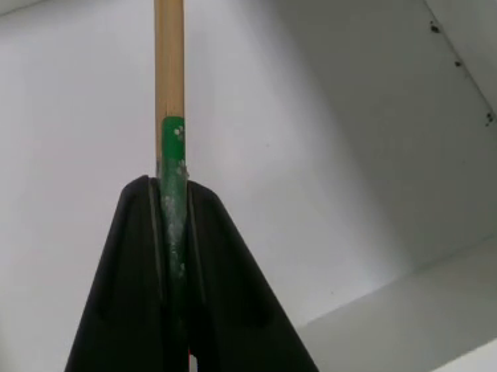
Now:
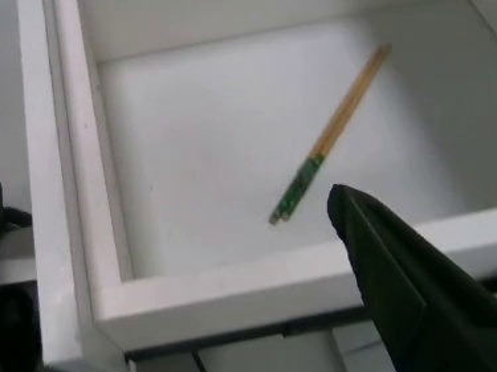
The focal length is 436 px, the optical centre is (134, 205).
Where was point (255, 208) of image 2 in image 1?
hidden
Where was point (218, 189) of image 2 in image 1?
[79, 237]
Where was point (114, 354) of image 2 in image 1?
out of view
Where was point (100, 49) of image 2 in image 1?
out of view
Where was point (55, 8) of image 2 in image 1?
out of view
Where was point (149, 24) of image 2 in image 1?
out of view
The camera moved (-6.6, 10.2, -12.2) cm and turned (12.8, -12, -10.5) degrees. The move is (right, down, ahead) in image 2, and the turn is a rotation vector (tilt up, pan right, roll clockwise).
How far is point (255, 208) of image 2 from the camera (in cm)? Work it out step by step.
In image 1: hidden, so can't triangulate
Depth by eye ≈ 40.4 cm
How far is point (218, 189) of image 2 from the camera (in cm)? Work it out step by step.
In image 1: (79, 237)
Lens distortion: small
With the camera's turn undone = (79, 237) rotated by (-12.8, 12, 10.5) degrees = (156, 335)
Disparity in y = 335 - 189 = 146 px
Pixels from centre = 335 - 205 = 130 px
Depth = (focal length * move down - pixels from centre * move ahead) / disparity = (436 * 10.2 - 130 * (-12.2)) / 146 = (4447.2 - (-1586)) / 146 = 6033.2 / 146 = 41.3 cm
